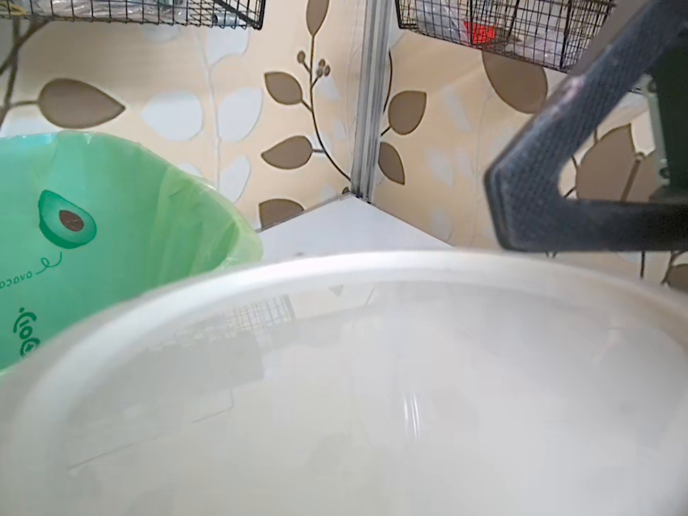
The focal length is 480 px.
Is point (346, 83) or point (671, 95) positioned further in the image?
point (346, 83)

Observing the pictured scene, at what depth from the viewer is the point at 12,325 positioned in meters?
0.372

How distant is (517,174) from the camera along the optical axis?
8.9 cm

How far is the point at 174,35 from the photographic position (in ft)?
1.967

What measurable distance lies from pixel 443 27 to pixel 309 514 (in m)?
0.649

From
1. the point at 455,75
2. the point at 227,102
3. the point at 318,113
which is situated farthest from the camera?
the point at 318,113

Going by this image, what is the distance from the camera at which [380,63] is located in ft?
2.769

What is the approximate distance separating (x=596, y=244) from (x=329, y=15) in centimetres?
74.8

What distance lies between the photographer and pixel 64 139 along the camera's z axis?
351 mm

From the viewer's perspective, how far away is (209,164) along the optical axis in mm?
702

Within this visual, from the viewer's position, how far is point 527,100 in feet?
2.293

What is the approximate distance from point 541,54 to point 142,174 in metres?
0.479

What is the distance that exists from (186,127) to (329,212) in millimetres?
278

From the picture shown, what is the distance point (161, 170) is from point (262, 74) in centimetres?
42.6

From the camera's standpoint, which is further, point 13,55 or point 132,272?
point 13,55

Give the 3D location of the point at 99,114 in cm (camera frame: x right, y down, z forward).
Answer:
(-26.9, -15.1, 57.5)

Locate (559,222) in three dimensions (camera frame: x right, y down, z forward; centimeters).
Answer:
(4.5, -0.7, 9.4)

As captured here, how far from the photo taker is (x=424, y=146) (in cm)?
85.9

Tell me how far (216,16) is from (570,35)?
0.401 m

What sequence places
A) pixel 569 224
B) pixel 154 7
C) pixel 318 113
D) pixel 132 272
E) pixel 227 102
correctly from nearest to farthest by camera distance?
1. pixel 569 224
2. pixel 132 272
3. pixel 154 7
4. pixel 227 102
5. pixel 318 113

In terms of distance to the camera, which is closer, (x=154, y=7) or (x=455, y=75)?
(x=154, y=7)

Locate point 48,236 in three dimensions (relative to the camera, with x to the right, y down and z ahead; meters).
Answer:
(-0.207, -0.015, 0.372)

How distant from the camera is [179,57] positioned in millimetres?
613
